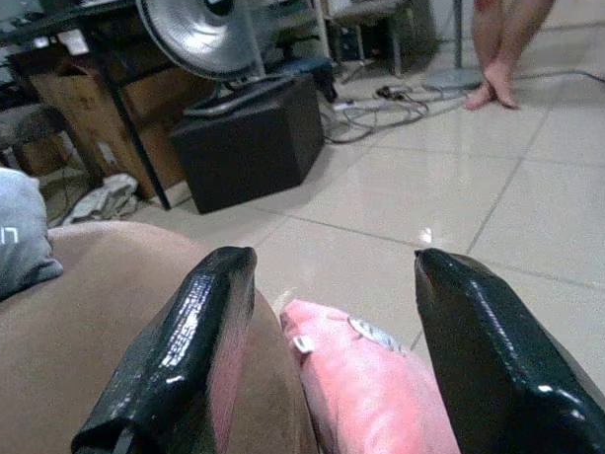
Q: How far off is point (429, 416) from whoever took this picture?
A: 0.308 metres
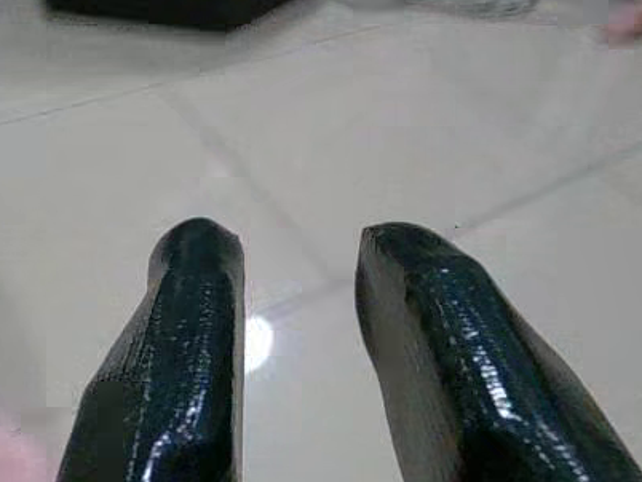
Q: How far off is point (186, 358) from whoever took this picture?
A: 0.063 metres
